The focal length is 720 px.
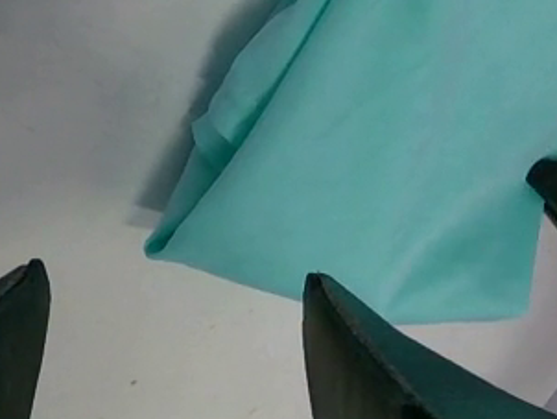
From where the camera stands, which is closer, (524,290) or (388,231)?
(388,231)

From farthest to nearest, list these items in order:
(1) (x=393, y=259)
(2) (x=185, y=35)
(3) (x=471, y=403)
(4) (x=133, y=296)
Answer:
(1) (x=393, y=259) → (4) (x=133, y=296) → (2) (x=185, y=35) → (3) (x=471, y=403)

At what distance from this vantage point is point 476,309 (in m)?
0.36

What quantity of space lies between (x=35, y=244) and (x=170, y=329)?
92mm

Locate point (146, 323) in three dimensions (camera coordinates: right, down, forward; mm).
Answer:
(-55, 48, 298)

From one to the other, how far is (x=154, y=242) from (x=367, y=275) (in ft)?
0.33

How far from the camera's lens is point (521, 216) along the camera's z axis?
362mm

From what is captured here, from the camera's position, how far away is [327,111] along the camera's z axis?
9.85 inches

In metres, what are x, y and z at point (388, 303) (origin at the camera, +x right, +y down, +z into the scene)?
(0.049, 0.043, 0.337)

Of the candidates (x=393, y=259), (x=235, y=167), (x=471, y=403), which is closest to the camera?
(x=471, y=403)

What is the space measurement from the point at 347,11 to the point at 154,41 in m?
0.06

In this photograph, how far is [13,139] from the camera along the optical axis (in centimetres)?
20.9

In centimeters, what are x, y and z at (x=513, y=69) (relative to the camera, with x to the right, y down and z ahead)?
(9.4, -5.7, 30.3)

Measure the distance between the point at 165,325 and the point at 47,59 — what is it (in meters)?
0.14

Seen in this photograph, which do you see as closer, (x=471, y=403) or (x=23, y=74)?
(x=471, y=403)

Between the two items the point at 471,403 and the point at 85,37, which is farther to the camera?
the point at 85,37

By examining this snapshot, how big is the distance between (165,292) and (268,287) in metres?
0.04

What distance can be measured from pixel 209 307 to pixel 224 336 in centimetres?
2.8

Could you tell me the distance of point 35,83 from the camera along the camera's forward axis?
203mm

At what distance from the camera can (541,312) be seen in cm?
60.9

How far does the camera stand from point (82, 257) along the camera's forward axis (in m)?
0.25

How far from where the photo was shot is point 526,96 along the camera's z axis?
31.8 centimetres

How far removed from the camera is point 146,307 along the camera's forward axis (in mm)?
292
